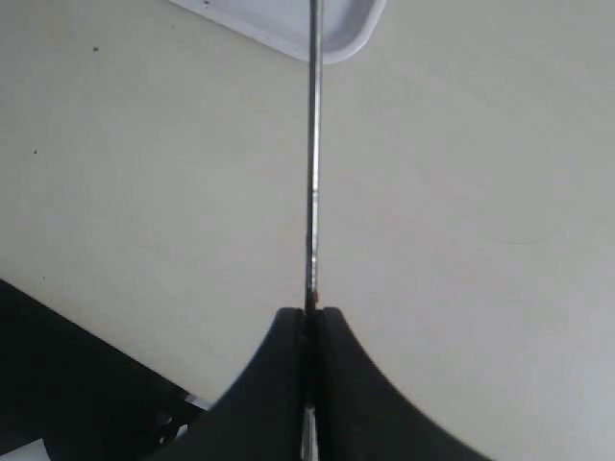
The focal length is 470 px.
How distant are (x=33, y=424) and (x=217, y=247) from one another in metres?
0.25

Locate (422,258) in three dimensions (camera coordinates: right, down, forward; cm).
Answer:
(7.3, 3.0, 29.6)

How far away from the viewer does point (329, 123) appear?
291 mm

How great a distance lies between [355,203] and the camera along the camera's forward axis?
295mm

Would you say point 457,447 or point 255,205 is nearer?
point 457,447

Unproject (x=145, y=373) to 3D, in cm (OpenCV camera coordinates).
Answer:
(-10.8, 10.9, 32.2)

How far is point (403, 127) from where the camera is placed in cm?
28.8

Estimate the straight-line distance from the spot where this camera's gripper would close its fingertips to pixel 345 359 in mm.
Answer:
31

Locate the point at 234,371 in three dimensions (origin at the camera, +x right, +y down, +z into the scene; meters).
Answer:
(-0.047, 0.106, 0.314)

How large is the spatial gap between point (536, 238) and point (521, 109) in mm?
78

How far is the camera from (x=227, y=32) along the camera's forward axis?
289 mm

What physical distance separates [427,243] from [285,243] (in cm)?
8.8

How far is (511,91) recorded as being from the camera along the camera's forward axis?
281 millimetres

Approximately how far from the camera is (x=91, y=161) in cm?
30.6

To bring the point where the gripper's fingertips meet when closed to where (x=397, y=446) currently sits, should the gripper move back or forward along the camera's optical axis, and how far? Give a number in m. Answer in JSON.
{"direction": "back", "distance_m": 0.057}

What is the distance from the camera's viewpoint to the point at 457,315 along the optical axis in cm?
29.8

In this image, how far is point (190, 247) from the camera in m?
0.31

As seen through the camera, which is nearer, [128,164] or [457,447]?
[457,447]

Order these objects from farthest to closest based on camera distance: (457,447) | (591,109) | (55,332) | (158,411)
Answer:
(158,411) > (55,332) > (591,109) > (457,447)

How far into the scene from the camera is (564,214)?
0.29m

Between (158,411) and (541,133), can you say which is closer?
(541,133)

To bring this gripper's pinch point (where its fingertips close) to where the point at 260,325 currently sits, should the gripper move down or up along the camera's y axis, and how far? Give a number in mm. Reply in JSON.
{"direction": "down", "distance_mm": 41}

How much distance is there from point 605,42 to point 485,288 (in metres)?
0.16

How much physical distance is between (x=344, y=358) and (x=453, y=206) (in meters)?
0.22

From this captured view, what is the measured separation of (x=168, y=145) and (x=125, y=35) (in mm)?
72

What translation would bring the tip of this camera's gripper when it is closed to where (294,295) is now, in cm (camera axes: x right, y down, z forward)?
(-0.9, 2.0, 18.5)

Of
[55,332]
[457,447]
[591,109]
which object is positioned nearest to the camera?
[457,447]
